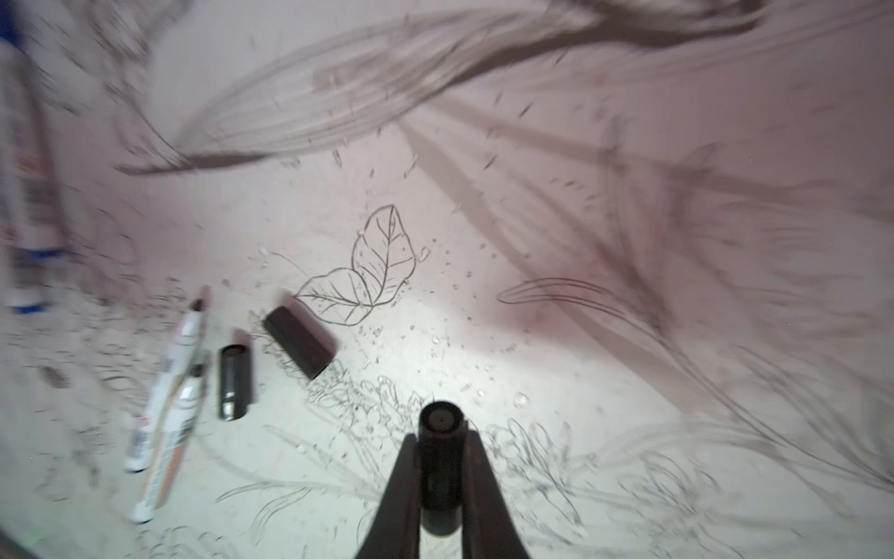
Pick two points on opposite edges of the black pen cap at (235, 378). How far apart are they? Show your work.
Physical span ≈ 3.6 cm
Endpoints: (235, 344), (235, 419)
Span in pixels = 419 - 344 = 75 px
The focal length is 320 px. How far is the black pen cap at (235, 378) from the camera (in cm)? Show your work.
Distance = focal length * physical span / span in pixels = 320 * 3.6 / 75 = 15.4 cm
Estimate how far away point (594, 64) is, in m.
0.105
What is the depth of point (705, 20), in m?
0.096
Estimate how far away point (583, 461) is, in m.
0.132
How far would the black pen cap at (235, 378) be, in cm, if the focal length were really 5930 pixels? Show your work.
Distance = focal length * physical span / span in pixels = 5930 * 3.6 / 75 = 284.6 cm
